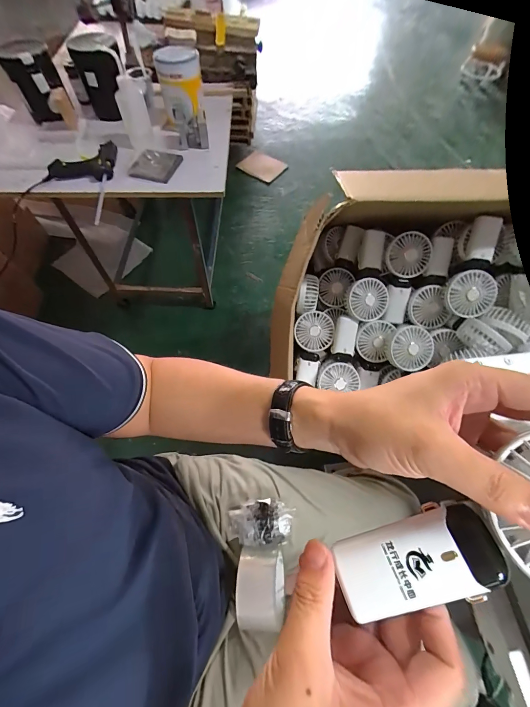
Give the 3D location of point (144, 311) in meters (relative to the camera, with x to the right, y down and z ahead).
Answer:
(-0.546, -0.190, 1.398)

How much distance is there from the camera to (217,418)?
297 millimetres

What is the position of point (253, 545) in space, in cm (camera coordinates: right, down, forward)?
(-1.5, 26.1, 41.7)

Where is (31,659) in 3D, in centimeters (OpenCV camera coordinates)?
(-11.9, 15.6, 15.6)

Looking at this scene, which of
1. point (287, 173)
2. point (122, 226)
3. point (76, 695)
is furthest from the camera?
point (287, 173)

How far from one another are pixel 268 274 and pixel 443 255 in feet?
2.987

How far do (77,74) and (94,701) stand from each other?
115.6 centimetres

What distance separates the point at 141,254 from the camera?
1504 mm

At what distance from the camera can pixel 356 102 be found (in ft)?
7.054

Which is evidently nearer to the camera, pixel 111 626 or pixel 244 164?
pixel 111 626

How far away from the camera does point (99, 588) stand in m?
0.206

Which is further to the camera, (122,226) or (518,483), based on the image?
(122,226)

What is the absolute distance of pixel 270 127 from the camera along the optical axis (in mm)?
2018

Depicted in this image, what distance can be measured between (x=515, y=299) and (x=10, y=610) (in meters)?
0.761

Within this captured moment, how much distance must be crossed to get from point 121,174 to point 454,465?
88.5 centimetres

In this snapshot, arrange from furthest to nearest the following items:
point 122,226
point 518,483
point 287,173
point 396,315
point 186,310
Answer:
1. point 287,173
2. point 122,226
3. point 186,310
4. point 396,315
5. point 518,483

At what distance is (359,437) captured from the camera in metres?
0.198

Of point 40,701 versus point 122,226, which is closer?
point 40,701

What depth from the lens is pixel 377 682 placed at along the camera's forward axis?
17.3cm

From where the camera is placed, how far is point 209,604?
0.363 m

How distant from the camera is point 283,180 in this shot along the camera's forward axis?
1.803 meters

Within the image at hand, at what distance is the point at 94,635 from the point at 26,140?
1058 mm

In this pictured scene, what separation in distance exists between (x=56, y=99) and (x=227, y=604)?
1094 mm
